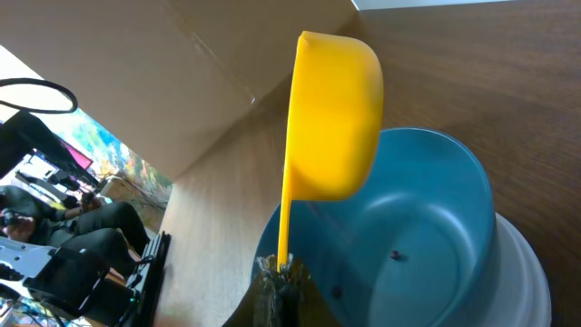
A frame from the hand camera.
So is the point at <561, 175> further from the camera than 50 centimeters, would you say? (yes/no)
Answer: no
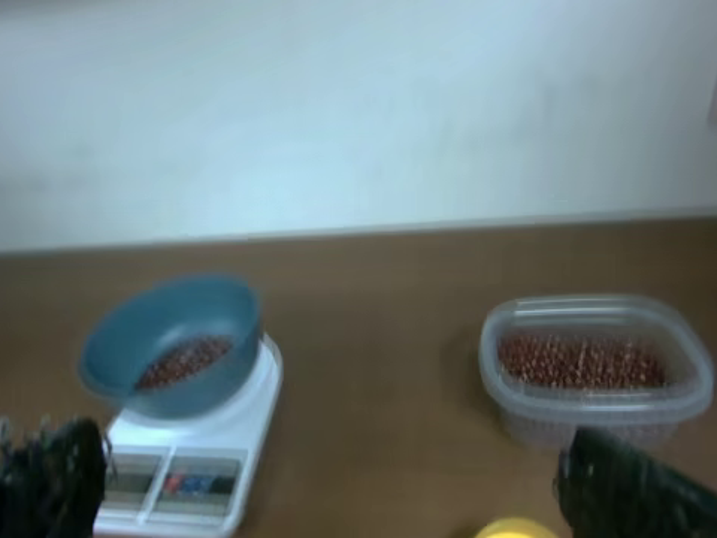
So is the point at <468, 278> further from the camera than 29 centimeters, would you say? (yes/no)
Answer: yes
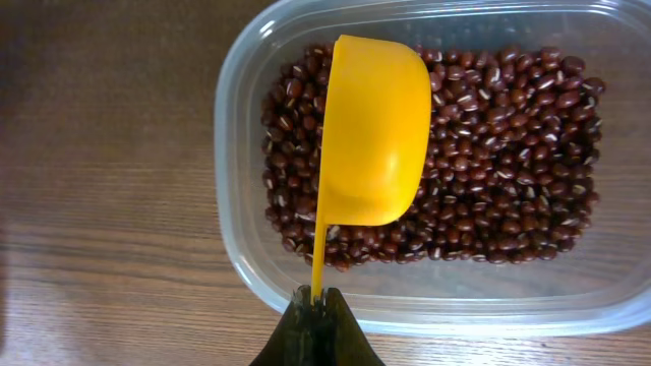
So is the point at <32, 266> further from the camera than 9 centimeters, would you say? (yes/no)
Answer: yes
